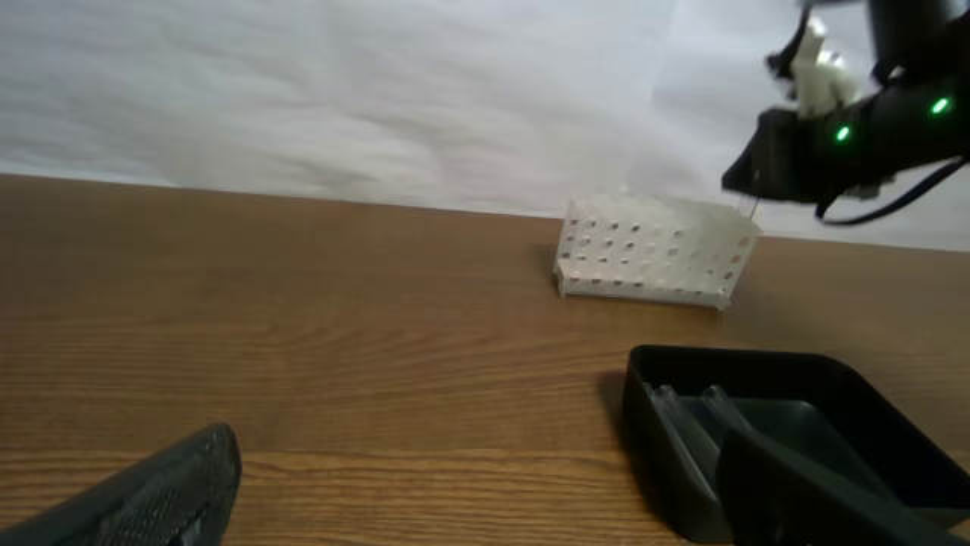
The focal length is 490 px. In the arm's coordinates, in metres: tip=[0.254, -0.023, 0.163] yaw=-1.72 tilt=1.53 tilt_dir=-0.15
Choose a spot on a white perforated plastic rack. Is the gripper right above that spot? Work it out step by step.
White perforated plastic rack: pixel (658, 249)
Going straight down, the gripper lands: below the picture
Error right in the picture ≈ 0.183 m
Error up in the picture ≈ 0.372 m
Picture right, in the arm's axes = (cos(yaw), sin(yaw)) = (cos(-1.72), sin(-1.72)) = (-0.149, -0.989)
Picture up, in the arm's axes = (-sin(yaw), cos(yaw)) = (0.989, -0.149)
Move = error right · picture right + error up · picture up = 0.183 · (-0.149, -0.989) + 0.372 · (0.989, -0.149) = (0.341, -0.236) m
Target = tip + move = (0.254, -0.023) + (0.341, -0.236) = (0.595, -0.259) m
Length of the move = √(0.341² + (-0.236)²) = 0.415 m
Lined up (within 0.02 m)? 0.415 ≥ 0.02, so no
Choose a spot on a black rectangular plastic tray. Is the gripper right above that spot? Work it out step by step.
Black rectangular plastic tray: pixel (804, 396)
Going straight down, the gripper lands: below the picture
Error right in the picture ≈ 0.276 m
Error up in the picture ≈ 0.234 m
Picture right, in the arm's axes = (cos(yaw), sin(yaw)) = (cos(-1.72), sin(-1.72)) = (-0.149, -0.989)
Picture up, in the arm's axes = (-sin(yaw), cos(yaw)) = (0.989, -0.149)
Move = error right · picture right + error up · picture up = 0.276 · (-0.149, -0.989) + 0.234 · (0.989, -0.149) = (0.190, -0.308) m
Target = tip + move = (0.254, -0.023) + (0.190, -0.308) = (0.444, -0.331) m
Length of the move = √(0.190² + (-0.308)²) = 0.362 m
Lined up (within 0.02 m)? 0.362 ≥ 0.02, so no
